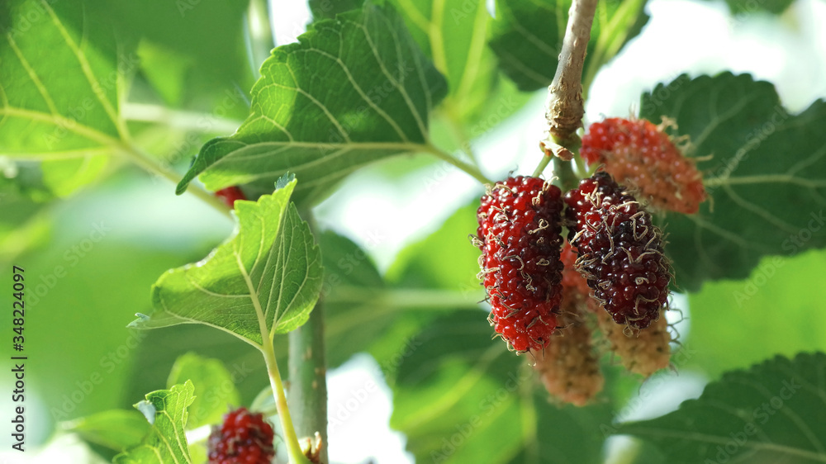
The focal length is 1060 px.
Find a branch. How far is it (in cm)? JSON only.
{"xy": [310, 382], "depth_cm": 18.4}
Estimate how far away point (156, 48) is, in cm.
25.6
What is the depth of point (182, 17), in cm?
24.8
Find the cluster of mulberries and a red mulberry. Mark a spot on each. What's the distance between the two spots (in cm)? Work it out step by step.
Cluster of mulberries: pixel (587, 261), depth ≈ 15.0 cm
Red mulberry: pixel (522, 259), depth ≈ 14.9 cm
Gap across the image ≈ 0.9 cm
Depth gap = 15.0 − 14.9 = 0.1 cm
Total distance = √(gap across the image² + depth gap²) = √(0.9² + 0.1²) = 0.9 cm
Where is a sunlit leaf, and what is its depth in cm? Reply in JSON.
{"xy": [247, 276], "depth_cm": 15.4}
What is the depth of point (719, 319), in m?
0.263
